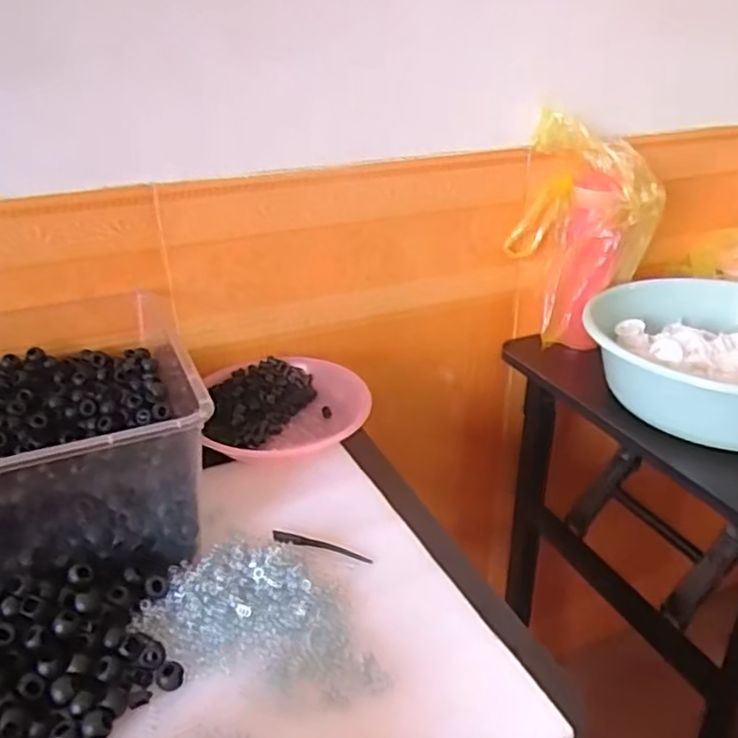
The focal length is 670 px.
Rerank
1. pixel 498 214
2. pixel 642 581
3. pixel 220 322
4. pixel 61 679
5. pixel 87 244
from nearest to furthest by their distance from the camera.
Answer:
pixel 61 679 < pixel 87 244 < pixel 220 322 < pixel 498 214 < pixel 642 581

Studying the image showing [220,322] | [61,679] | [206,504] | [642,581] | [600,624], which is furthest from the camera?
[600,624]

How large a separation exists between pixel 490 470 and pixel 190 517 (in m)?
0.62

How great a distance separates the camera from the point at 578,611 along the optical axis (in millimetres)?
1272

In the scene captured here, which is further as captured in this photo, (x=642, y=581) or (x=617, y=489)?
(x=642, y=581)

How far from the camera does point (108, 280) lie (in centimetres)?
68.7

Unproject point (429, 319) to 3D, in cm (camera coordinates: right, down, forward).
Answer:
(7.7, -6.3, 86.0)

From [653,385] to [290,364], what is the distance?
0.40 m

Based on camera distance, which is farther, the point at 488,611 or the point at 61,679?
the point at 488,611

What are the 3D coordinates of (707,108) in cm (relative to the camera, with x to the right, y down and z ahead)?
(56.5, -43.5, 113.2)

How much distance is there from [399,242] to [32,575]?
513mm

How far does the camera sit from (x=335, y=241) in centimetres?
73.9

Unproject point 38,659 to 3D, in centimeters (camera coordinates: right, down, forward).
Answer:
(-20.6, 18.1, 41.1)

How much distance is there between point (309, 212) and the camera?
718 millimetres

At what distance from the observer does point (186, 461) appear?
0.50 metres

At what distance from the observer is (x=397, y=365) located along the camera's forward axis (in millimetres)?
870

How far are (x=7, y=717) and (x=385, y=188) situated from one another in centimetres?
59.1

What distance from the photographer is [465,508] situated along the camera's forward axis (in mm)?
1044

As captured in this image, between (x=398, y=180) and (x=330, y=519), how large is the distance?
390mm

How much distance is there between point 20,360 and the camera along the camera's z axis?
631 millimetres

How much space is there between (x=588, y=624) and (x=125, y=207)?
3.619 feet

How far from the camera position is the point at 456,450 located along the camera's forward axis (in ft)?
3.26

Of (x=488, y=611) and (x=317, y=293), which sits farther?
(x=317, y=293)
